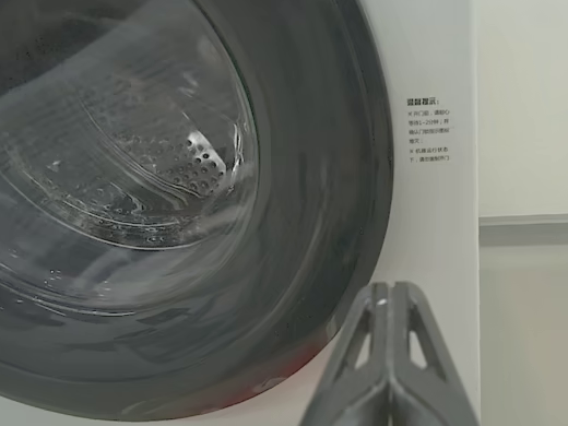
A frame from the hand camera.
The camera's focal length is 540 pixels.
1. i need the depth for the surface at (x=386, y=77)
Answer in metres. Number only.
0.397
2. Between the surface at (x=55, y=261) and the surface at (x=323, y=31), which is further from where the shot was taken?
surface at (x=55, y=261)
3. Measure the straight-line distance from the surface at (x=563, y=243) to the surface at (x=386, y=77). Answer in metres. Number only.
0.982
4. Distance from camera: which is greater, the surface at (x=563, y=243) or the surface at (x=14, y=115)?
surface at (x=563, y=243)
